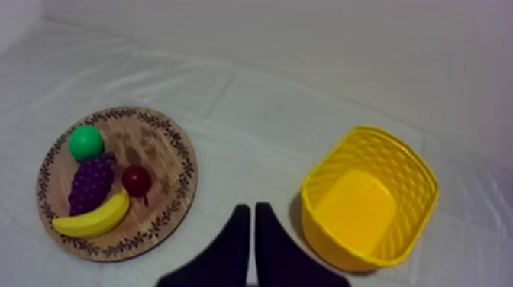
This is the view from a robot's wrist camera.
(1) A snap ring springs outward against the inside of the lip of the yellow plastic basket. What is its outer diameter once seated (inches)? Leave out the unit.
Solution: 8
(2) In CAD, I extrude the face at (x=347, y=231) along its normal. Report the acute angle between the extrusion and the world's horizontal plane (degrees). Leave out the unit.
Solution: 89
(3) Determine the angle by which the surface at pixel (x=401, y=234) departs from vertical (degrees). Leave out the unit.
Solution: 12
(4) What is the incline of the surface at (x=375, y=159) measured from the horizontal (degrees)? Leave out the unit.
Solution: 81
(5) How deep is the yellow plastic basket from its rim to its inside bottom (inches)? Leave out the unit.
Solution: 4
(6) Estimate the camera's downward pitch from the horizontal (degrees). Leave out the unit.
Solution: 54
